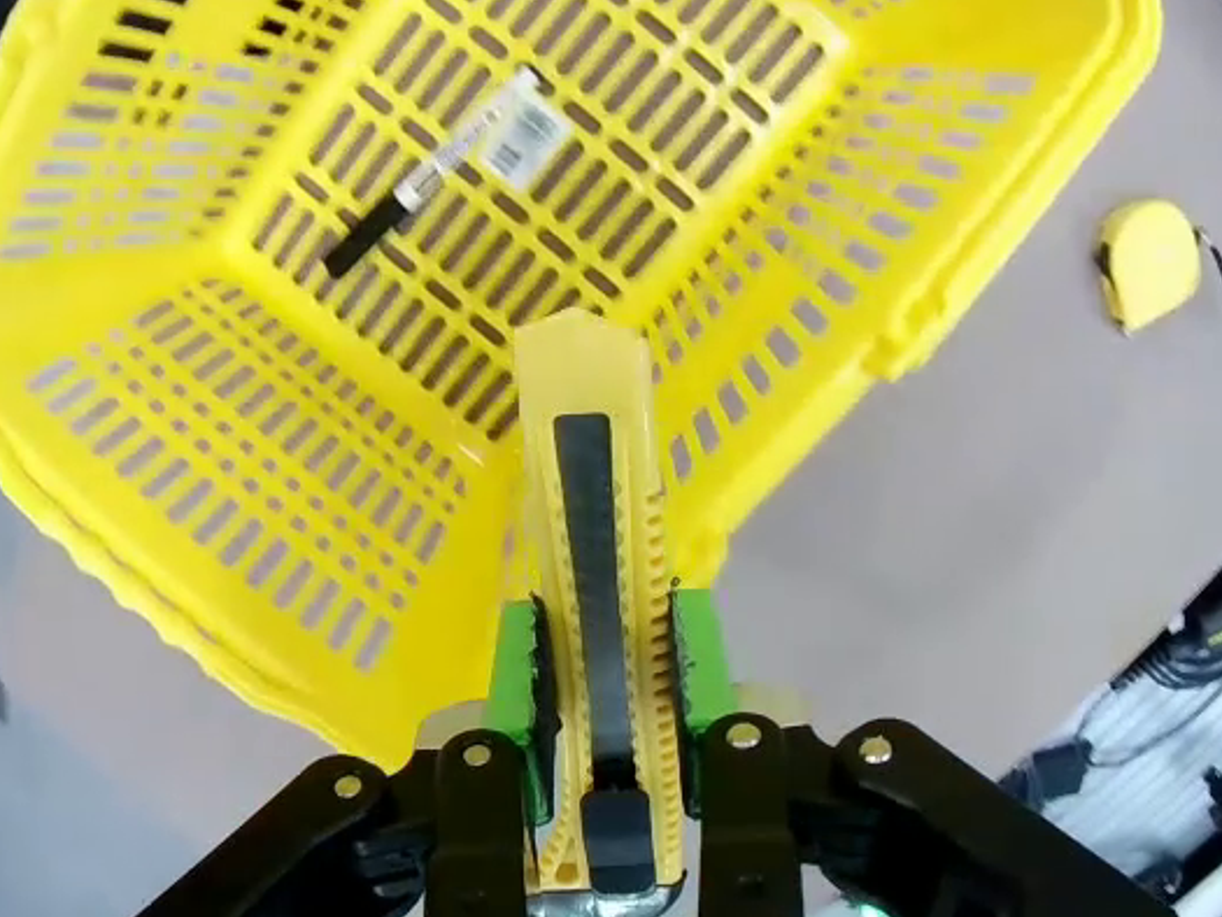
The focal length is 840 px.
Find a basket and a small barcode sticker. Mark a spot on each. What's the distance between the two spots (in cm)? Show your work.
Basket: at (827, 52), depth ≈ 36.3 cm
Small barcode sticker: at (531, 129), depth ≈ 38.5 cm
Offset in the image plane ≈ 14.6 cm
Depth offset = 38.5 - 36.3 = 2.2 cm
Straight-line distance = √(offset in the image plane² + depth offset²) = √(14.6² + 2.2²) = 14.8 cm
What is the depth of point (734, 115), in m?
0.376
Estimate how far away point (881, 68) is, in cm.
33.6
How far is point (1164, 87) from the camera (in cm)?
35.7
